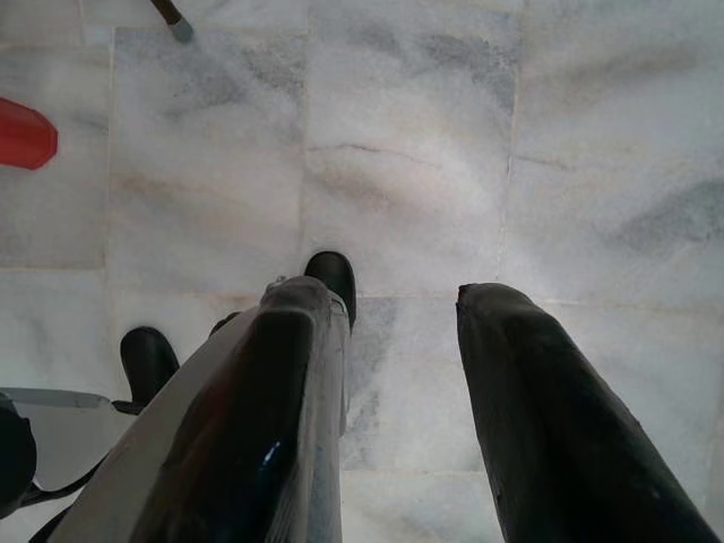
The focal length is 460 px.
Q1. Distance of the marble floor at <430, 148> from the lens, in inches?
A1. ~24.5in.

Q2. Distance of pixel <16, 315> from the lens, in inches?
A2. ~25.7in.

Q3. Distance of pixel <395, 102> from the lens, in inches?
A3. ~24.4in.

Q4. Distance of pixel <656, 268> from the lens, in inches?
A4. ~24.9in.

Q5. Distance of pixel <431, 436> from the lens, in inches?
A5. ~25.8in.

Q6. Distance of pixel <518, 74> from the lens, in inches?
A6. ~24.2in.

